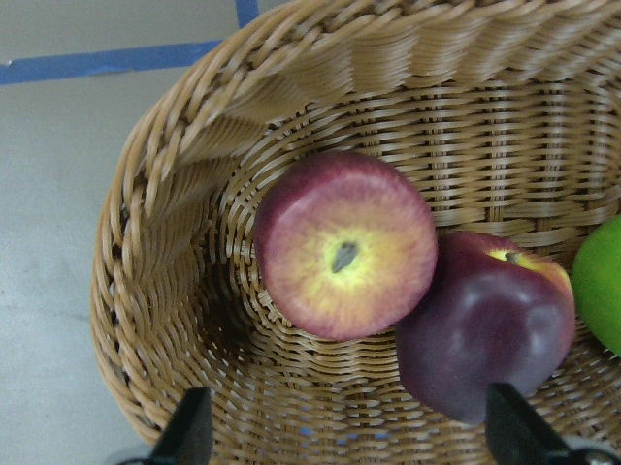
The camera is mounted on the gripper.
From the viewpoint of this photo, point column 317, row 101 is 21.4 cm away.
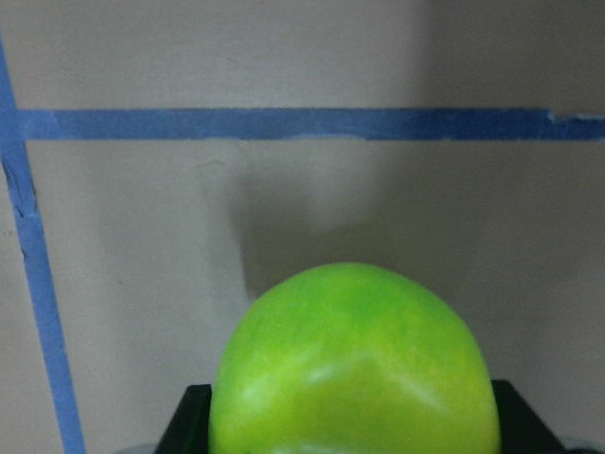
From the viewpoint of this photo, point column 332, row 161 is 15.8 cm away.
